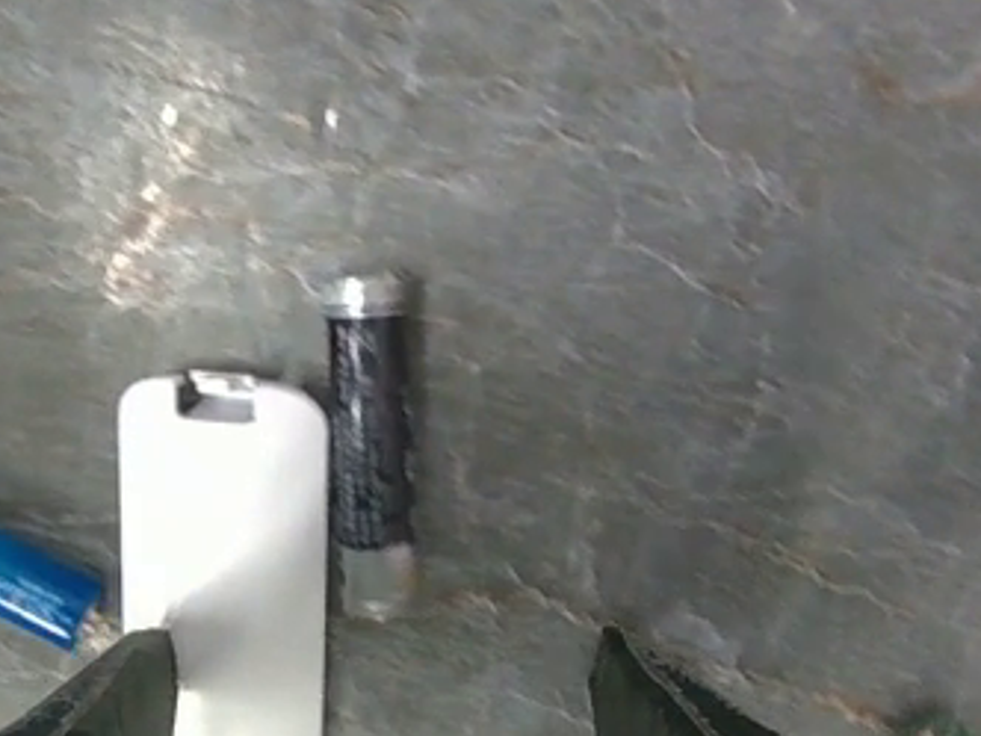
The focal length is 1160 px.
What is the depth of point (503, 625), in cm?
15.3
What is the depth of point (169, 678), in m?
0.148
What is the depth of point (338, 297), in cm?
14.1
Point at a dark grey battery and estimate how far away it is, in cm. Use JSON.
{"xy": [364, 308], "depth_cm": 14.0}
